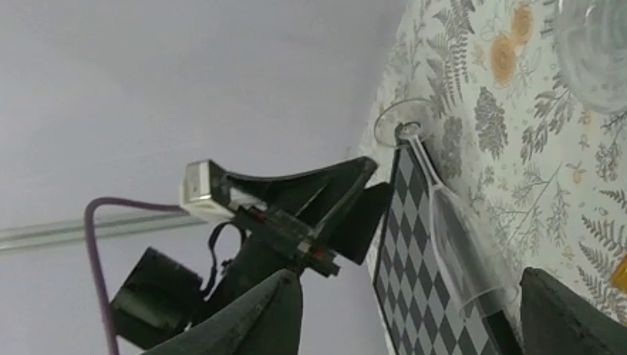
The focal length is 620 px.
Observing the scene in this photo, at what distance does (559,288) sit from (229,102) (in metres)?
0.750

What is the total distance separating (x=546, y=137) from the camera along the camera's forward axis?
0.420 metres

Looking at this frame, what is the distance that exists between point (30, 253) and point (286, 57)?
1.946 feet

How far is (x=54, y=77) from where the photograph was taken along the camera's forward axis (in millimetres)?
738

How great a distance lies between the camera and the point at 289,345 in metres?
0.133

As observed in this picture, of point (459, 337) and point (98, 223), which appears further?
point (98, 223)

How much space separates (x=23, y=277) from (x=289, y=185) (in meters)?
0.721

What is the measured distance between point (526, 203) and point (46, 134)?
2.051 ft

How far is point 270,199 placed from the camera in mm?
514

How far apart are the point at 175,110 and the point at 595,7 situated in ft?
2.295

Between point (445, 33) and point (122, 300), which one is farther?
point (445, 33)

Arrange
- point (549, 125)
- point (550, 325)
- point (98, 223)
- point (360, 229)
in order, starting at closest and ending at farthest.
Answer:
point (550, 325), point (549, 125), point (360, 229), point (98, 223)

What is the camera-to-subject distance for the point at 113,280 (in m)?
1.073

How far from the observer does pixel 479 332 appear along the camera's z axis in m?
0.532

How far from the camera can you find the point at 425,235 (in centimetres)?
64.0

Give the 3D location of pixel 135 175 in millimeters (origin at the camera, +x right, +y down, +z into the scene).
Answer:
(-260, -2, 973)

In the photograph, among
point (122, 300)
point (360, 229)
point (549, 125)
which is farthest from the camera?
point (360, 229)

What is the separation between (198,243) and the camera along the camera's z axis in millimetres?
1111

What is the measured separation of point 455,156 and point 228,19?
292mm

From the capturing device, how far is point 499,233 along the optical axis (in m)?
0.515

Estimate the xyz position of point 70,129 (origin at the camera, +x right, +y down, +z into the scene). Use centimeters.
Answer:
(-30.1, -5.9, 83.6)

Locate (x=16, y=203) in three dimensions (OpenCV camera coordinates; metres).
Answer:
(-0.433, 0.041, 0.986)

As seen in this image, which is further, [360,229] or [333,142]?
[333,142]
